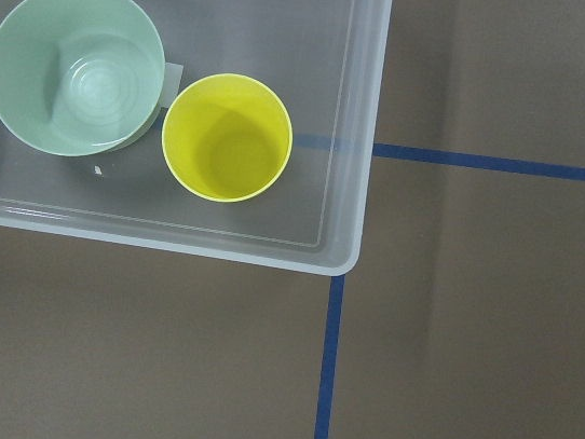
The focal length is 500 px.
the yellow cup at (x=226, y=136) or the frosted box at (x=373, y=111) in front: frosted box
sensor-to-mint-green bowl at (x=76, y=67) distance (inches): 14.8
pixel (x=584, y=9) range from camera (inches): 15.1
